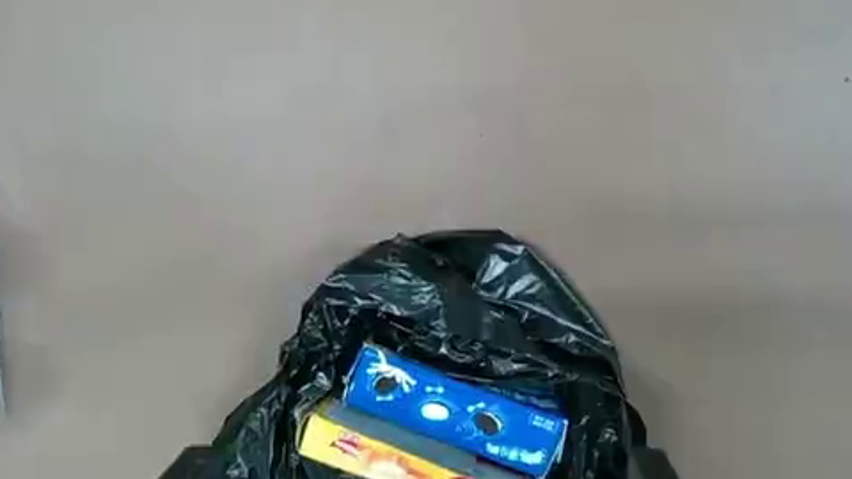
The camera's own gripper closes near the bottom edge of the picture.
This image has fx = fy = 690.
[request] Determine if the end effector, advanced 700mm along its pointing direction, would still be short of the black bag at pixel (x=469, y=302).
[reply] no
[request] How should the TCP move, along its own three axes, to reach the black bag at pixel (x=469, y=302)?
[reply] 5mm right, then 40mm down, then 340mm forward
